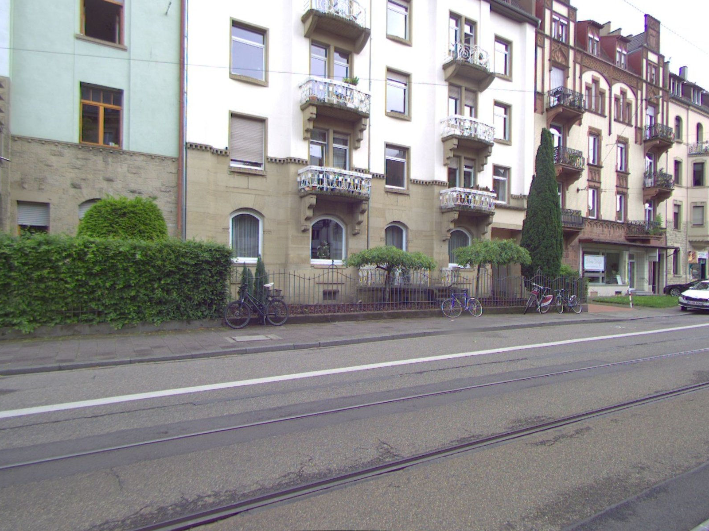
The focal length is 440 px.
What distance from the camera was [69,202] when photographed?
13972 millimetres

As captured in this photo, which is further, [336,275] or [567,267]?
[567,267]

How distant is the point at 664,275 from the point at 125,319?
39.2 metres

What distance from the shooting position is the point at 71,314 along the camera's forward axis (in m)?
9.11

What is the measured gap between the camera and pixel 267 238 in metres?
17.7

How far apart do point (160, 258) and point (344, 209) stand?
33.6ft

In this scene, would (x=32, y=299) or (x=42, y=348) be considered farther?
(x=32, y=299)

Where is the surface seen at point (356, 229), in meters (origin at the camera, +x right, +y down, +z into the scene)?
(0.07, -1.51, 19.31)

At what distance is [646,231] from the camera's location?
32.0m

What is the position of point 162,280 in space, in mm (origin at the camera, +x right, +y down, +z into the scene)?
(-4440, 342, 9968)

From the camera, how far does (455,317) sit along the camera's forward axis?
13361mm

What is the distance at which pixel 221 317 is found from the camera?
10.6 meters

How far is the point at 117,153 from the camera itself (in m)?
14.7

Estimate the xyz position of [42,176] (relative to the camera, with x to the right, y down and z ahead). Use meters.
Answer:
(-9.87, -2.71, 13.60)

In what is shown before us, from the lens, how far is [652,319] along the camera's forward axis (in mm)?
15283

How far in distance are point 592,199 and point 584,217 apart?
1.86m

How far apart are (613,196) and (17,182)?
35.4 meters

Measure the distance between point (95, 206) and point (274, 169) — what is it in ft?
27.3

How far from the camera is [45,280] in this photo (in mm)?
8740

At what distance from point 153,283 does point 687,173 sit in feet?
140

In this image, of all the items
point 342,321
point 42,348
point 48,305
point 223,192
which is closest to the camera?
point 42,348

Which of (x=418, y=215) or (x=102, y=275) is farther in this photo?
(x=418, y=215)

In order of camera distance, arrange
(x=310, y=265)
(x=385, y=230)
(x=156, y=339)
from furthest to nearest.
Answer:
1. (x=385, y=230)
2. (x=310, y=265)
3. (x=156, y=339)
